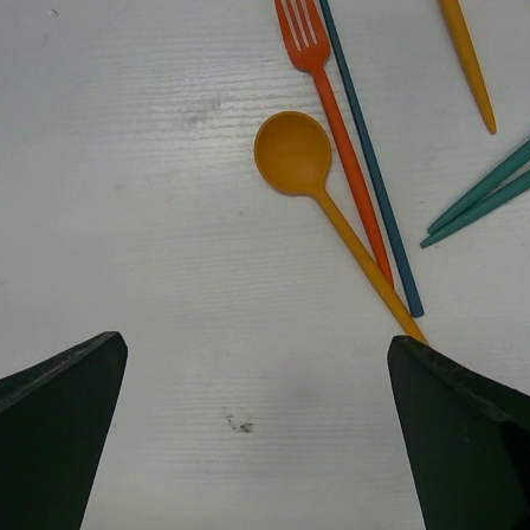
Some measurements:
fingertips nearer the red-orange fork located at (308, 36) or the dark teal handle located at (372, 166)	The dark teal handle.
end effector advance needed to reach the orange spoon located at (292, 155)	0.135 metres.
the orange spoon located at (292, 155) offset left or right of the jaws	0.015 metres to the right.
